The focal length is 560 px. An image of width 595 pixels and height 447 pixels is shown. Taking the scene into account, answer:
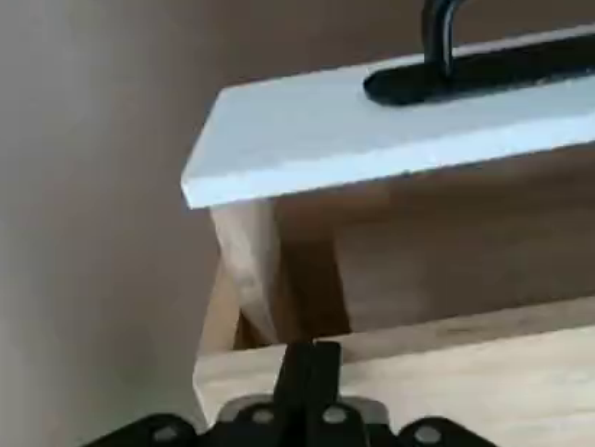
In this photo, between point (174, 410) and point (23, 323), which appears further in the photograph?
point (174, 410)

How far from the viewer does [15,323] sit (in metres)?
0.428

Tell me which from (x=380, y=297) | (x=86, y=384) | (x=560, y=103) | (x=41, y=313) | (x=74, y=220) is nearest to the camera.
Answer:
(x=560, y=103)

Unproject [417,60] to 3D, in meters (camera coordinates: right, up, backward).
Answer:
(0.039, 0.052, -0.175)

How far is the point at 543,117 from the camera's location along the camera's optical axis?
0.127 metres

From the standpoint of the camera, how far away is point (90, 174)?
0.364 m

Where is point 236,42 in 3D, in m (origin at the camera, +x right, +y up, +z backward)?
(-0.034, 0.103, -0.317)

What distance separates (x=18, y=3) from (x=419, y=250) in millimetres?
256

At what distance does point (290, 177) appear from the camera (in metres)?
0.137

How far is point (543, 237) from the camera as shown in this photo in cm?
21.1

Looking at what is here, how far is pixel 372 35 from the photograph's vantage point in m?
0.311

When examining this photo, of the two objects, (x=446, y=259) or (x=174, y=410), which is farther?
(x=174, y=410)

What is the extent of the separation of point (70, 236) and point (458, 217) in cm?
27.6

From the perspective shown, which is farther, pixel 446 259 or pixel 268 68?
pixel 268 68

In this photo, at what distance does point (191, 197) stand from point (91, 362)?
0.348 metres

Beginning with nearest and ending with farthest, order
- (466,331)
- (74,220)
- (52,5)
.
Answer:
(466,331) → (52,5) → (74,220)

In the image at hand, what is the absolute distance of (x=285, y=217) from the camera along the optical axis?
0.719 ft

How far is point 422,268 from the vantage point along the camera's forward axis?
8.67 inches

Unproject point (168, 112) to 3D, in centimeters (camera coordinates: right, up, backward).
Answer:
(-7.7, 6.7, -34.0)

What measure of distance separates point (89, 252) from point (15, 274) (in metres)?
0.057

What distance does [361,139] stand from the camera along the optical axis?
0.447 ft

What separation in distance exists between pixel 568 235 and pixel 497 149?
0.102 m

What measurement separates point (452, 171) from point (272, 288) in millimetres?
78
